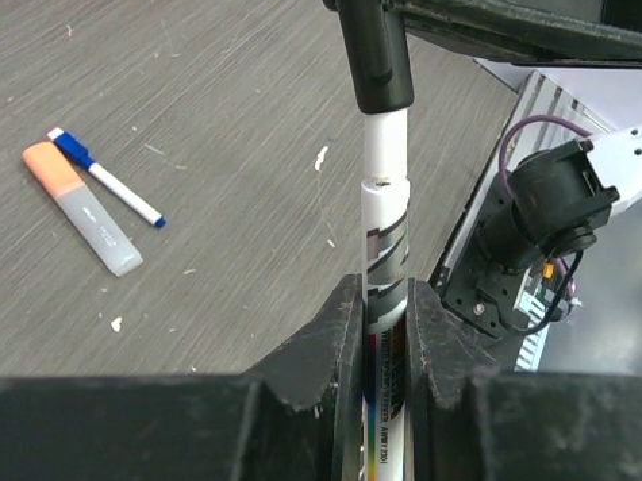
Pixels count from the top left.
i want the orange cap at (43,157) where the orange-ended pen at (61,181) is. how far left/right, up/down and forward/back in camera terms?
Right by 1.4 centimeters; down by 1.8 centimeters; back by 0.2 centimeters.
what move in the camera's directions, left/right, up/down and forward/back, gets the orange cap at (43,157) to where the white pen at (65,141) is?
Right by 0.6 centimeters; up by 1.5 centimeters; forward by 1.6 centimeters.
